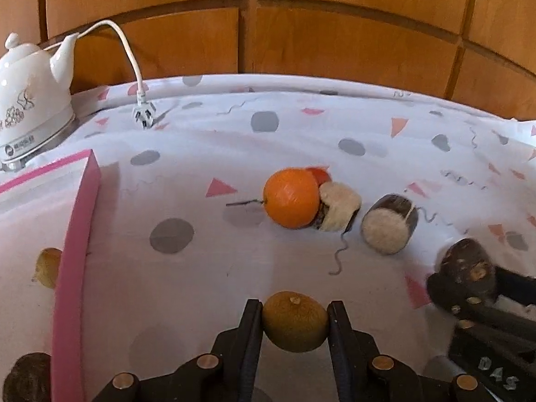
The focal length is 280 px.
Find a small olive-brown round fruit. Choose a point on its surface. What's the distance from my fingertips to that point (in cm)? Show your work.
Where the fingertips would meet: pixel (292, 306), depth ≈ 13.1 cm
Small olive-brown round fruit: pixel (295, 321), depth ≈ 10.5 cm
Forward = object depth − fingertip depth = 10.5 − 13.1 = -2.6 cm
Right of the fingertips ≈ 0.1 cm
Down from the fingertips ≈ -0.1 cm
Distance = √(forward² + right² + down²) = √((-2.6)² + 0.1² + (-0.1)²) = 2.6 cm
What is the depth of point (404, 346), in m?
0.137
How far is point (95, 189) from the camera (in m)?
0.197
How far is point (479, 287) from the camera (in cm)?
14.9
